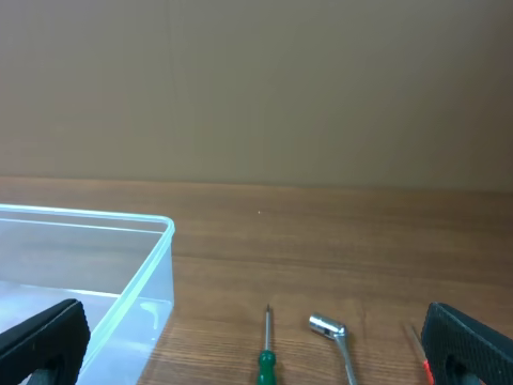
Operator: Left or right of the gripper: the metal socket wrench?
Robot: right
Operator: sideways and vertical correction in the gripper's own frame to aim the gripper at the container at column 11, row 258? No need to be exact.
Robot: 27 cm to the left, 15 cm down
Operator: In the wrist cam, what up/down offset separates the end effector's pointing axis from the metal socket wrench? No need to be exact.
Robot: 18 cm down
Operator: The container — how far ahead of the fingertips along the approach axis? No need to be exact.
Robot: about 24 cm
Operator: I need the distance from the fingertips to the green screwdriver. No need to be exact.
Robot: about 22 cm
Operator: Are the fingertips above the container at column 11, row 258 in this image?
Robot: no
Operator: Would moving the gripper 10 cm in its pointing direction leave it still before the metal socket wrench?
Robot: yes
